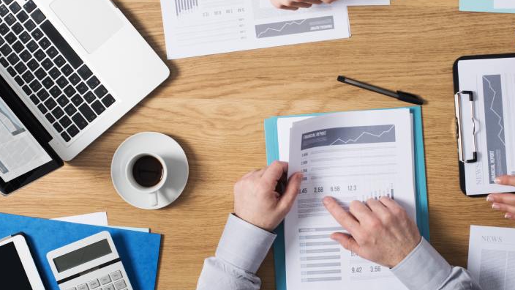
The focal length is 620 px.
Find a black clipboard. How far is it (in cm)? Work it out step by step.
Position in the image: (459, 127)
Endpoints: (463, 192), (476, 56)
Apparent size = √((476 − 463)² + (192 − 56)²) = 137 px
Real size ≈ 21.4 cm
Depth = focal length × real size ÷ apparent size = 620 × 21.4 ÷ 137 = 96.8 cm
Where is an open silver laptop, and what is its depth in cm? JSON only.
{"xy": [57, 41], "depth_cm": 97.9}
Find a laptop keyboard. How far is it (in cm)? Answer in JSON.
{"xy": [38, 58], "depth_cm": 98.0}
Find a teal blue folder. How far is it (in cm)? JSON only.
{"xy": [279, 231], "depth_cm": 98.1}
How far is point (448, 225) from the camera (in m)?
0.972
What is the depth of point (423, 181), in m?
0.972
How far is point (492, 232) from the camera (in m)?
0.965
